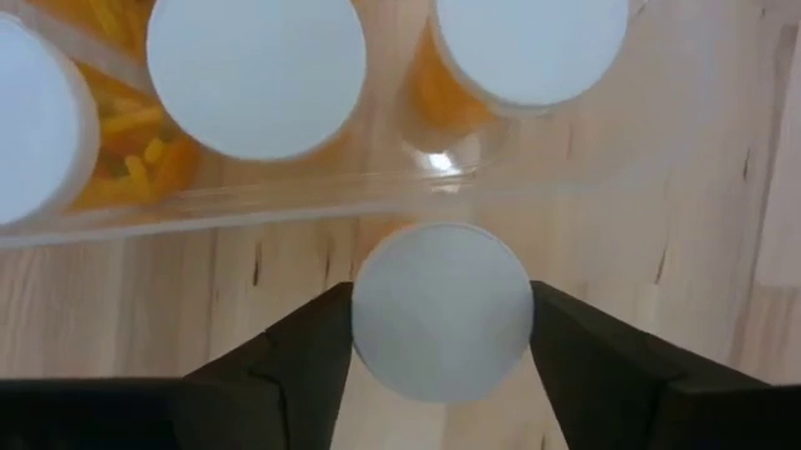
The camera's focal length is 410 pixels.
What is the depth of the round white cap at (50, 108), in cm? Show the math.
Actual size ≈ 3.5 cm
Endpoints: (50, 45), (50, 214)
Size in the image = 214 - 45 = 169 px
Distance = focal length · actual size / size in the image = 410 · 3.5 / 169 = 8.5 cm
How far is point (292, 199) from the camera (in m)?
0.156
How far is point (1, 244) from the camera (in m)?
0.145
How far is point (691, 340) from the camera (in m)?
0.179
